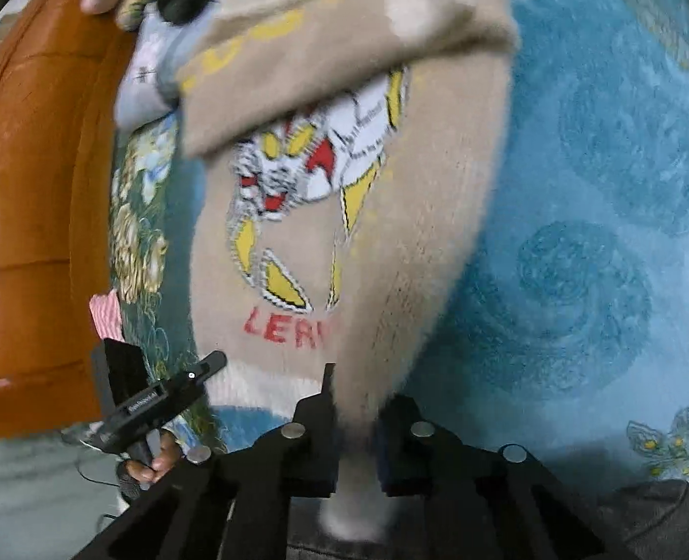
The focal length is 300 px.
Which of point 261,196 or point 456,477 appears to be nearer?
point 456,477

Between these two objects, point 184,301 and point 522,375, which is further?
point 184,301

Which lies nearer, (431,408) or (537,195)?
(537,195)

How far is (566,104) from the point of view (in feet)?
0.392

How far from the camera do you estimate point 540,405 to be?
139 millimetres

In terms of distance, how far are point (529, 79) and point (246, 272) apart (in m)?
0.254

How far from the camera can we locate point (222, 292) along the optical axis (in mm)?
260

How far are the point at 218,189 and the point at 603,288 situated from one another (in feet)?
1.027

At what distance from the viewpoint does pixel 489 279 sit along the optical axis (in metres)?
0.158

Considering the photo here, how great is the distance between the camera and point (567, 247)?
0.131 metres

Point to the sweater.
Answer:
(352, 192)

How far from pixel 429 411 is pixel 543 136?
18.7 cm

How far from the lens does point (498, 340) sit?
0.156 metres

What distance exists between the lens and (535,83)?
0.421 ft

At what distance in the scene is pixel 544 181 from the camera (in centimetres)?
13.5

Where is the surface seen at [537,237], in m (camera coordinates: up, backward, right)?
(0.024, -0.141, 0.105)

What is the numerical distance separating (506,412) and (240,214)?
252mm

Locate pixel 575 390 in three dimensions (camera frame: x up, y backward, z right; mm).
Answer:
(-61, -125, 130)
